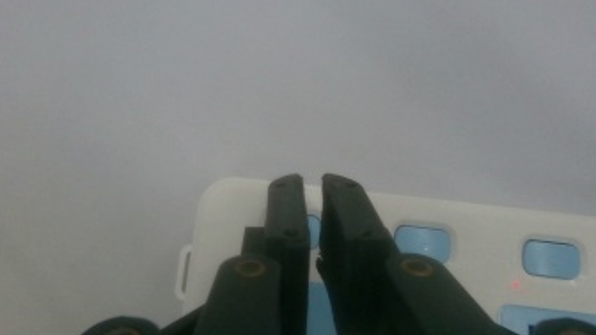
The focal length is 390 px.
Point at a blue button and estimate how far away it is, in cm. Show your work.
Position in the image: (550, 259)
Opposite edges: (524, 256), (579, 263)
Apparent size = √((579 - 524)² + (263 - 256)²) = 55 px
Actual size ≈ 1.8 cm
Distance from the camera = focal length × actual size / apparent size = 390 × 1.8 / 55 = 12.8 cm
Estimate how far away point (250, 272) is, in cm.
6.8
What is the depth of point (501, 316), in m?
0.121
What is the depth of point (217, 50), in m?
0.168
